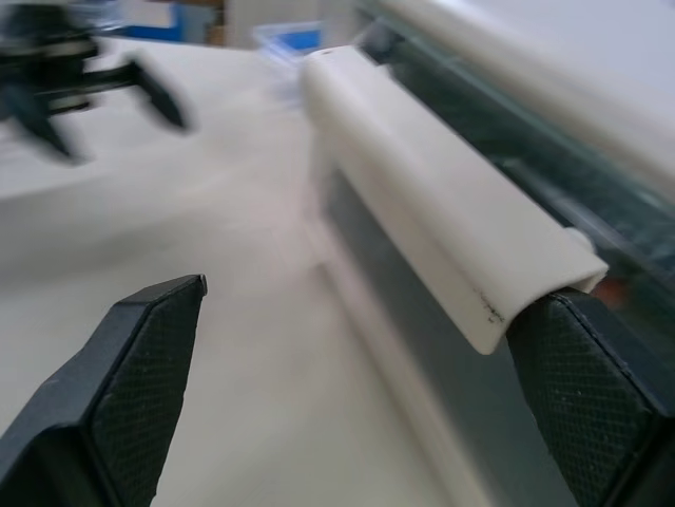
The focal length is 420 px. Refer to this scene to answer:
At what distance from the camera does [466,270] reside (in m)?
0.09

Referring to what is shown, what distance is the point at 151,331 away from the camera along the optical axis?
0.07m

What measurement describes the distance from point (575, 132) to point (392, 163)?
0.05 m

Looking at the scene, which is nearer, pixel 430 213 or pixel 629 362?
pixel 629 362

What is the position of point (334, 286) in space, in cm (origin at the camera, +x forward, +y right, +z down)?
(30.0, 0.2, 2.4)

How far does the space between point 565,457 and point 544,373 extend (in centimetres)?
1.4

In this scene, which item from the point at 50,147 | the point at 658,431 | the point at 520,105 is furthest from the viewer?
the point at 50,147

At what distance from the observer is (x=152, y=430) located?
71 millimetres

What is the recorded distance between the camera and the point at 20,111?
224 mm

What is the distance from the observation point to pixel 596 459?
64mm

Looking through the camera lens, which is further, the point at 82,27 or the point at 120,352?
the point at 82,27

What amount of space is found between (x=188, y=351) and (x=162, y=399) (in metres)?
0.01

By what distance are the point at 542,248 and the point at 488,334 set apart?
21mm

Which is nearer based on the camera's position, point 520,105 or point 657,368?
point 657,368

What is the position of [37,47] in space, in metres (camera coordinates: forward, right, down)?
(0.227, -0.163, -0.113)

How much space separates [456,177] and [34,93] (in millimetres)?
245

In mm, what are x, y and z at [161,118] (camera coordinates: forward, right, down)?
(281, -116, -91)

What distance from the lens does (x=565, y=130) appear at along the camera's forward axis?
0.11 m

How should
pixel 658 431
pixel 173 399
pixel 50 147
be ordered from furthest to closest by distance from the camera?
pixel 50 147 > pixel 173 399 > pixel 658 431

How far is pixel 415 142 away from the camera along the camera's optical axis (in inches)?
4.68

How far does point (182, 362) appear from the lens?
3.36 inches

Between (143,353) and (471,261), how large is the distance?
6.7cm

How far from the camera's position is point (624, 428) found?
0.194ft
